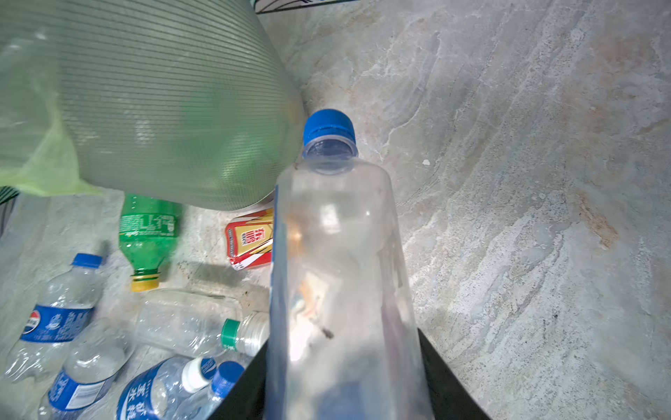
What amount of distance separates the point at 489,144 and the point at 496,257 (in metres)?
0.120

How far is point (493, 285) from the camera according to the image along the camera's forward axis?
242mm

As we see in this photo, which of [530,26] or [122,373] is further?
[122,373]

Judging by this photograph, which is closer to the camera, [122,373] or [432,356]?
[432,356]

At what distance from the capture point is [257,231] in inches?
10.20

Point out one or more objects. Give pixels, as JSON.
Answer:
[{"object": "round grey-green mesh bin", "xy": [174, 109]}, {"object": "blue cap", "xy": [329, 125]}]

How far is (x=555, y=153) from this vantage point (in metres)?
0.254

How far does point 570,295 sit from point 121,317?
572 mm

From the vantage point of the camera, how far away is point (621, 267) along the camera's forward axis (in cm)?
21.9

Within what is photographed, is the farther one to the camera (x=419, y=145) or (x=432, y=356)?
(x=419, y=145)

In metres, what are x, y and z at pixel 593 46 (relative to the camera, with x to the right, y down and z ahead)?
(0.283, -0.172, 0.268)

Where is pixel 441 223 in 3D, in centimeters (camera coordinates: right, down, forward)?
(10.9, 1.8, 26.8)

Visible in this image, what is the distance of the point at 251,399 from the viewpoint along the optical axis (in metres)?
0.063

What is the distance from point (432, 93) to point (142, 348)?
1.696 ft

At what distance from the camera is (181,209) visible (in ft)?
1.211

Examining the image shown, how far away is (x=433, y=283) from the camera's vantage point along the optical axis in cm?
25.6

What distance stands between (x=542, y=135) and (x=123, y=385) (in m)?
0.612

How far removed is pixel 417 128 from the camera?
0.985 feet
